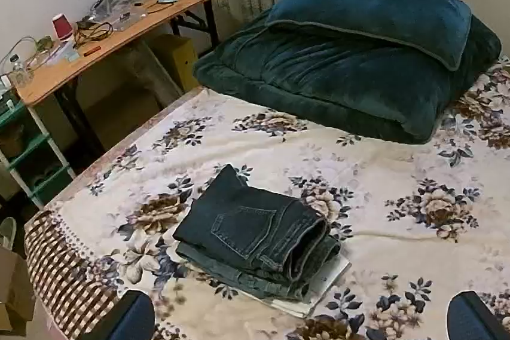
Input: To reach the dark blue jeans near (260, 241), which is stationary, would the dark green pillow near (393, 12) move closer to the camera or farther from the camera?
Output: Closer.
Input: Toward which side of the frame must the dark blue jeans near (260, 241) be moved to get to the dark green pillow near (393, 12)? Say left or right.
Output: Right.
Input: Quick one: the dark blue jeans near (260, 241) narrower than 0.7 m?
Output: Yep.
